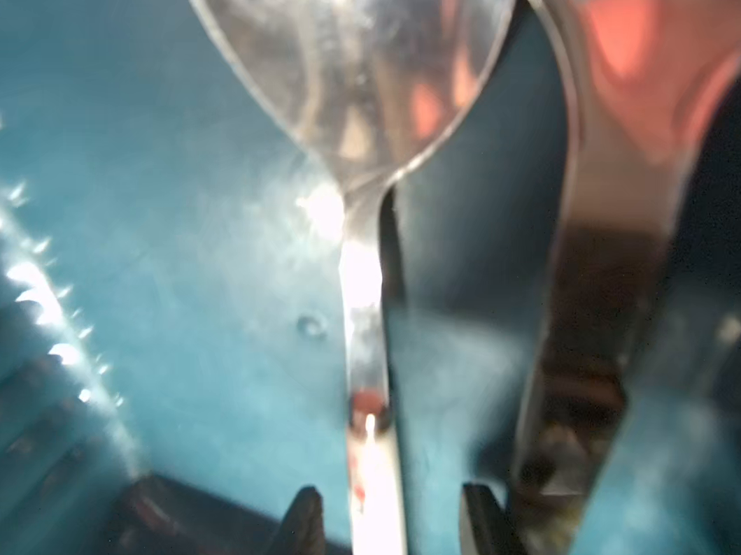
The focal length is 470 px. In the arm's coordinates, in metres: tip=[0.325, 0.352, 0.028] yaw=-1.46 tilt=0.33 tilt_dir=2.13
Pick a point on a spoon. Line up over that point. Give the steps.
Spoon: pixel (344, 19)
Going straight down, the gripper lands at: (398, 501)
Offset right in the picture ≈ -0.009 m
Offset up in the picture ≈ 0.085 m
Picture right, in the arm's axes = (cos(yaw), sin(yaw)) = (cos(-1.46), sin(-1.46)) = (0.111, -0.994)
Picture up, in the arm's axes = (-sin(yaw), cos(yaw)) = (0.994, 0.111)
Move = offset right × picture right + offset up × picture up = -0.009 × (0.111, -0.994) + 0.085 × (0.994, 0.111) = (0.083, 0.018) m
New position = tip + move = (0.325, 0.352) + (0.083, 0.018) = (0.408, 0.370) m
Distance to move = √(0.083² + 0.018²) = 0.085 m
Lined up before moving (within 0.02 m)? 0.085 ≥ 0.02, so no
